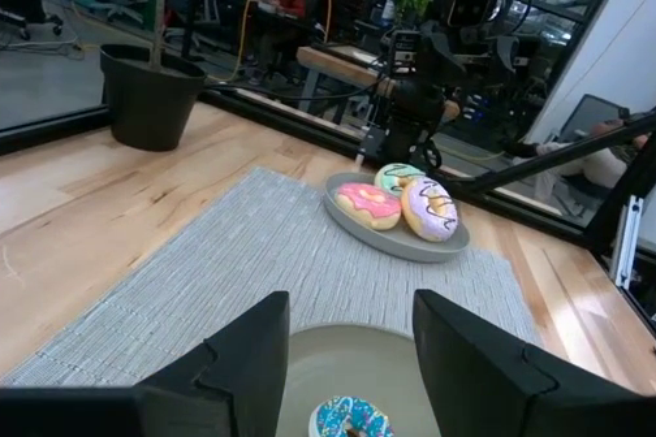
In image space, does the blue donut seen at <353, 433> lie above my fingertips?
No.
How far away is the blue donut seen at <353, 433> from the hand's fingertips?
About 155 mm from the blue donut seen at <353, 433>.
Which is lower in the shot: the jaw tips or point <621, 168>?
The jaw tips are lower in the shot.
